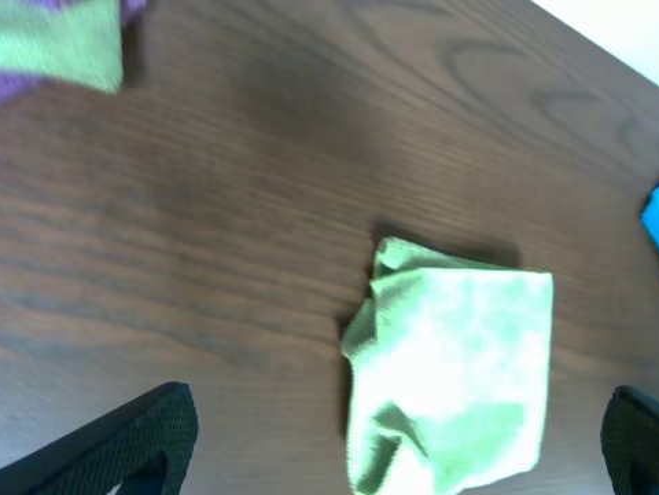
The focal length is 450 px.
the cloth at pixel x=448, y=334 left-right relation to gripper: right
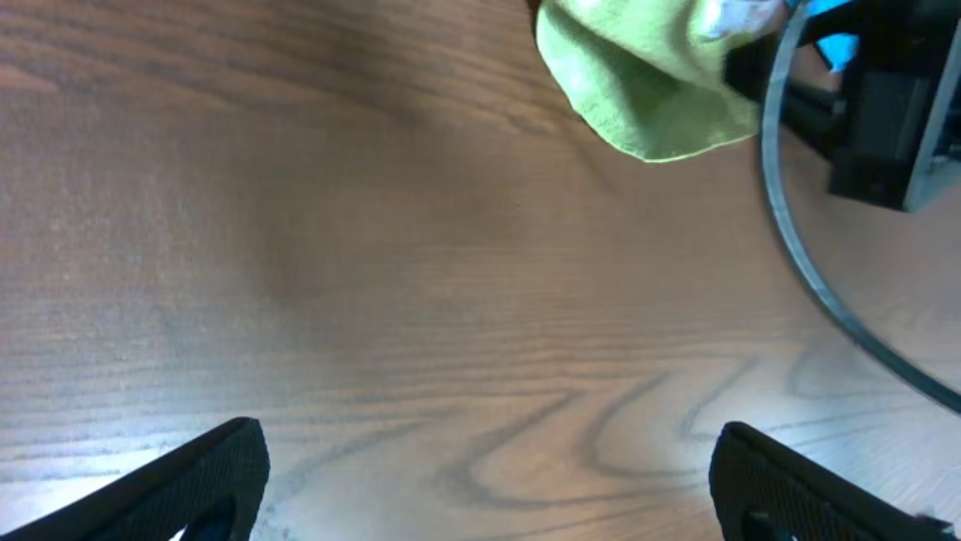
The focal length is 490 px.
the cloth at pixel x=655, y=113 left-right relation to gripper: right
